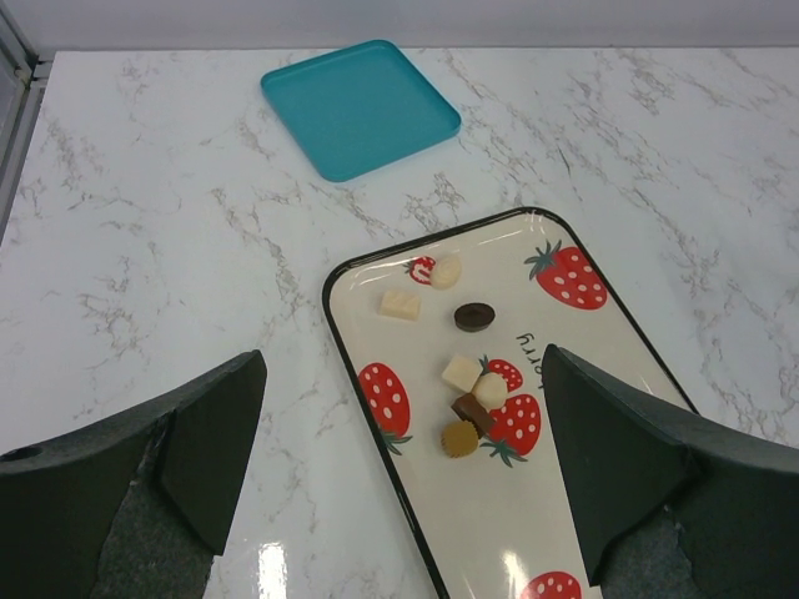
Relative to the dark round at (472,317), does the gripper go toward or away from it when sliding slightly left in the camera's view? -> away from
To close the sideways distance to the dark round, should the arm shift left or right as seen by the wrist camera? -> right
